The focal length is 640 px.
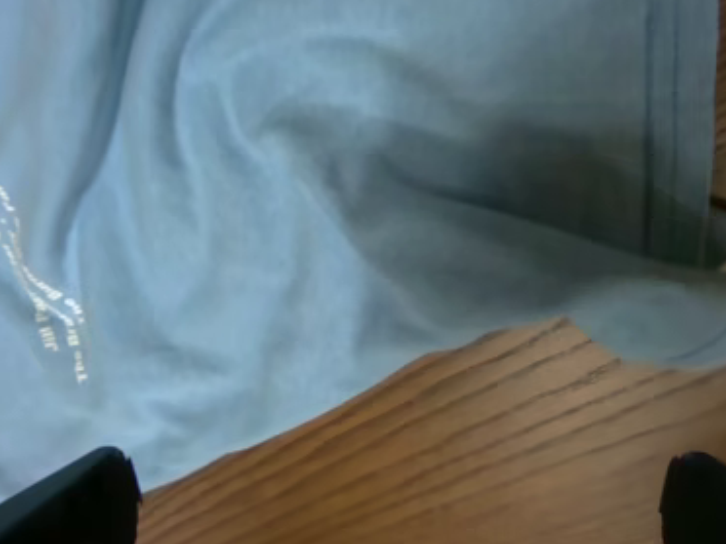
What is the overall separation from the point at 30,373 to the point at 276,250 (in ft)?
0.436

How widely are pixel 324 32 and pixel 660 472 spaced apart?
180mm

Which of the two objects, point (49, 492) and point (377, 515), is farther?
point (377, 515)

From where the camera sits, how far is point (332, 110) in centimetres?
18.0

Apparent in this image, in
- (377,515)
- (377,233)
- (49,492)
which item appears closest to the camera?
(49,492)

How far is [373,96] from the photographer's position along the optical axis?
175 mm

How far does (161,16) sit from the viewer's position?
179 millimetres

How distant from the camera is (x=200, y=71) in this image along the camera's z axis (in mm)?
185

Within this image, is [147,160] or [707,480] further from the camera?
[147,160]

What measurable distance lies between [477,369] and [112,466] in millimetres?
142

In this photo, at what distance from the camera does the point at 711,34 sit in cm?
14.5

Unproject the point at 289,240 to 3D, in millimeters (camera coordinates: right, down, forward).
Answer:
(-23, -10, 205)

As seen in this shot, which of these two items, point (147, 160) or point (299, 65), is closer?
point (299, 65)

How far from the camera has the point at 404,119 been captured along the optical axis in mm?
176

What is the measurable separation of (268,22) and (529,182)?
0.085 m

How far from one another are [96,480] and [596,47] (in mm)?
143

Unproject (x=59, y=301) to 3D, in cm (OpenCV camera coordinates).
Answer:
(-11.3, 1.1, 24.3)

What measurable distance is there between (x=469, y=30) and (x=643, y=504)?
17.3cm

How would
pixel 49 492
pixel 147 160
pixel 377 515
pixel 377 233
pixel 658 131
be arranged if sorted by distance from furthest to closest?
pixel 377 515, pixel 147 160, pixel 377 233, pixel 658 131, pixel 49 492

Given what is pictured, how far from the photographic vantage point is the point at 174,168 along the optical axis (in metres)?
0.203

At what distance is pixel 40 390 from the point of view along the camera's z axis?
271 millimetres

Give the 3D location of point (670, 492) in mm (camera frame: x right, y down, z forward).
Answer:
(46, 33, 93)

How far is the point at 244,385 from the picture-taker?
0.237 meters
